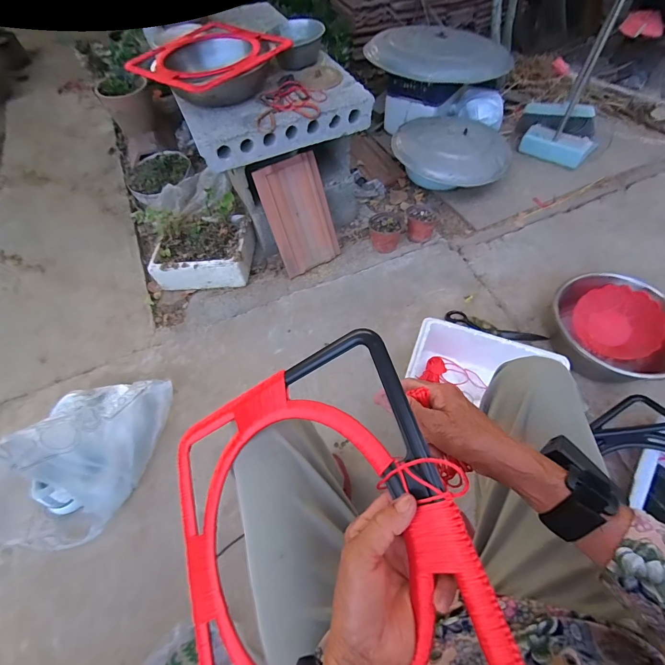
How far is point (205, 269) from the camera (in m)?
1.116
